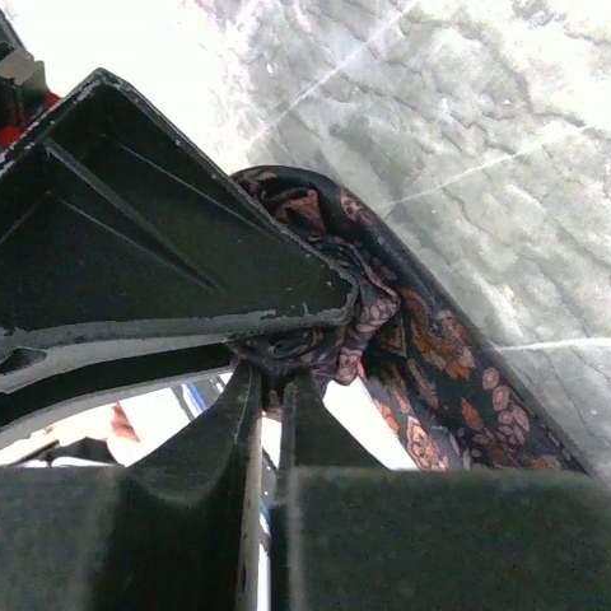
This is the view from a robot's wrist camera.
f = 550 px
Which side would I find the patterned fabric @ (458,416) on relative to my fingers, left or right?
Right.
